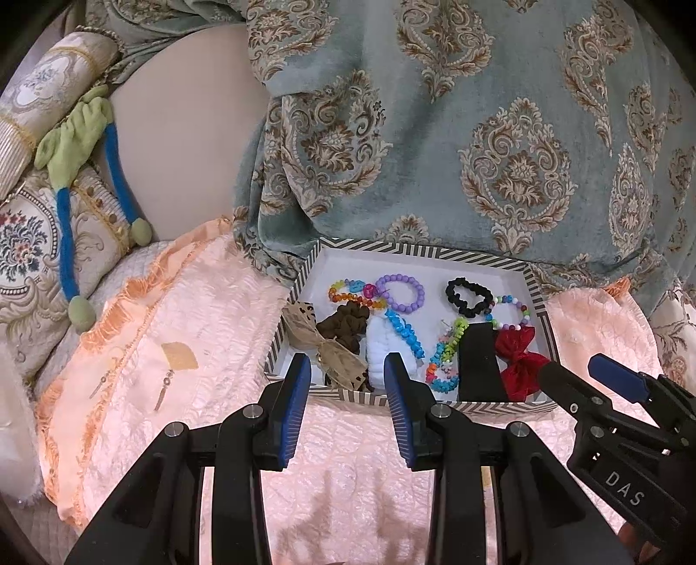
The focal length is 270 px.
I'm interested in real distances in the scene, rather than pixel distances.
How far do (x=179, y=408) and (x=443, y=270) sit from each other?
1.307ft

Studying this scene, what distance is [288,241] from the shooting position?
41.7 centimetres

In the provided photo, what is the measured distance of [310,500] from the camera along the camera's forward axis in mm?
179

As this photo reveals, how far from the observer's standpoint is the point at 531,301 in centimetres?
31.8

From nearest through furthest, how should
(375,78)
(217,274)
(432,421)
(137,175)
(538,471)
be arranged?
(538,471), (432,421), (375,78), (217,274), (137,175)

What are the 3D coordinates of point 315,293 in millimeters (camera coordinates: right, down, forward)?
(-44, 2, 353)

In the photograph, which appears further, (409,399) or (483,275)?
(483,275)

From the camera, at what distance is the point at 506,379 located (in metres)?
0.24

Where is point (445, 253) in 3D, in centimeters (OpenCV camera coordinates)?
(14.2, -5.5, 37.0)

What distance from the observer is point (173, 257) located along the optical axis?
0.44 m

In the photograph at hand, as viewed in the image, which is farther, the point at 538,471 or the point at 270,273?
the point at 270,273

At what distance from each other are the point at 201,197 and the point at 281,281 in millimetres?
317

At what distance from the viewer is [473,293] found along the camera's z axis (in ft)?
1.15

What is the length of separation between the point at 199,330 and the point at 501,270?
1.478ft

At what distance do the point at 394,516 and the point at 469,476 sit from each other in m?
0.19

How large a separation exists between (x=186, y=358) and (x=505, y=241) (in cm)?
48.6

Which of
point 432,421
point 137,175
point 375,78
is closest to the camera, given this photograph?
point 432,421

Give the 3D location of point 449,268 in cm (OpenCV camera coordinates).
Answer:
(15.0, -3.5, 37.9)

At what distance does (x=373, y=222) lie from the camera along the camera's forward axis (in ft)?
1.31

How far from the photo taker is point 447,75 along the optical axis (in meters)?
0.29

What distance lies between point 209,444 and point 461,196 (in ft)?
1.33

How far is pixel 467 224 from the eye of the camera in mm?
364
